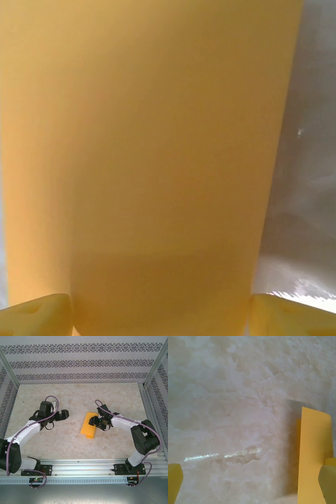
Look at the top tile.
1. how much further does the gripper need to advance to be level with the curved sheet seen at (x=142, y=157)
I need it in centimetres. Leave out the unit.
1.4
